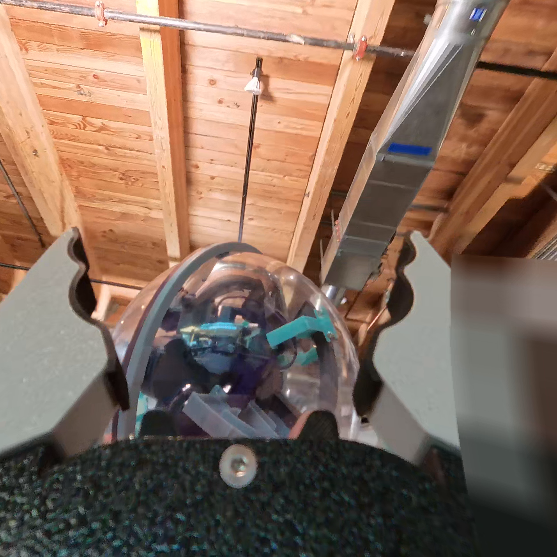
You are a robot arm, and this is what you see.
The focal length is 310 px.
- Tell me the distance between the camera and the point at column 59, row 218.
- About 2.88 m.
- Depth comparison between the point at column 133, row 14 and the point at column 125, row 453: which is farther?
- The point at column 133, row 14.
- depth of the point at column 495, row 113
- About 2.33 m.
- Can you tell how far the point at column 510, row 223 is from the camera?
- About 3.08 m.
